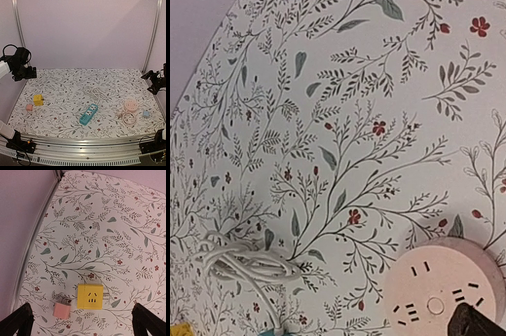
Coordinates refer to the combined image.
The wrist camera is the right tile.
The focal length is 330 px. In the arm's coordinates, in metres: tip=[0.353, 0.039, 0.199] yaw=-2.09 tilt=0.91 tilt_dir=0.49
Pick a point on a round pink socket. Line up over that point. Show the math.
Round pink socket: pixel (444, 298)
Spot straight below the gripper: (492, 225)
Offset right in the image ≈ -0.025 m
Offset up in the image ≈ -0.055 m
Image right, in the arm's axes = (cos(yaw), sin(yaw)) = (cos(-2.09), sin(-2.09)) = (-0.496, -0.868)
Image up, in the arm's axes = (-sin(yaw), cos(yaw)) = (0.868, -0.496)
Move = offset right × image right + offset up × image up = -0.025 × (-0.496, -0.868) + (-0.055) × (0.868, -0.496) = (-0.035, 0.049) m
Goal = tip + move = (0.353, 0.039) + (-0.035, 0.049) = (0.318, 0.088) m
Distance to move = √((-0.035)² + 0.049²) = 0.060 m
Lined up already (within 0.02 m)? 0.060 ≥ 0.02, so no
